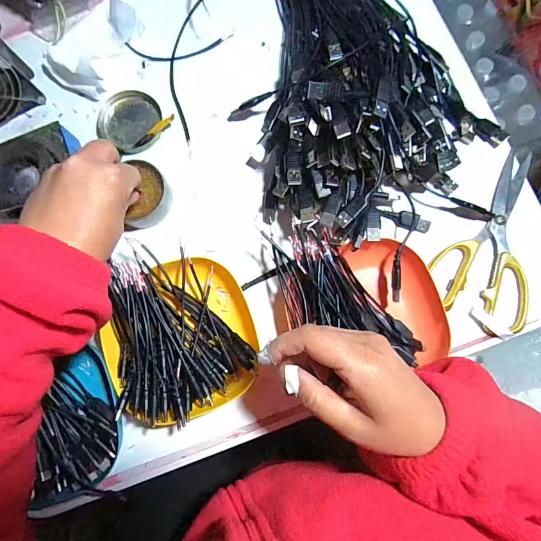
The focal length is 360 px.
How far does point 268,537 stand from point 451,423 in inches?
5.97

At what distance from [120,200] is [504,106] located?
0.722m

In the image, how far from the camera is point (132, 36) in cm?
40.1

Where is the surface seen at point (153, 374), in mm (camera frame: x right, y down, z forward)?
(-104, 92, 322)

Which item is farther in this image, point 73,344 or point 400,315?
point 400,315

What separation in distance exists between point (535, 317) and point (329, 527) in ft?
0.879

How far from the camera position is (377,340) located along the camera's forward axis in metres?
0.240

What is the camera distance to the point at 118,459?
13.48 inches

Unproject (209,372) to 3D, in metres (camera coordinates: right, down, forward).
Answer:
(-0.056, 0.093, 0.331)

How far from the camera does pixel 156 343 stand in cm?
32.6

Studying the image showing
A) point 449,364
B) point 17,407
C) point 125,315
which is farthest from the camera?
point 125,315

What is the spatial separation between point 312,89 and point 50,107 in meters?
0.303

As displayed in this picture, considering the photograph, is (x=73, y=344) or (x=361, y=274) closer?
(x=73, y=344)

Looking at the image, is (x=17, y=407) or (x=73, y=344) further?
(x=73, y=344)

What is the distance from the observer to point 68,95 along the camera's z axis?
402mm

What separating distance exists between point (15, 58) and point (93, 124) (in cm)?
10.4

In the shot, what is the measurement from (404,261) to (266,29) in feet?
0.978

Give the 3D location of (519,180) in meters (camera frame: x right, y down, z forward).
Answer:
(0.250, -0.090, 0.361)

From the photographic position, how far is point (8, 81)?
362mm

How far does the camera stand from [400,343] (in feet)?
1.106

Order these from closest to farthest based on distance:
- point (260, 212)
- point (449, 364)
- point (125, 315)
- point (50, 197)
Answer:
1. point (50, 197)
2. point (449, 364)
3. point (125, 315)
4. point (260, 212)

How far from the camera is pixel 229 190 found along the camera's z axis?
38.6 centimetres

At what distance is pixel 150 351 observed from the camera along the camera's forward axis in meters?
0.324
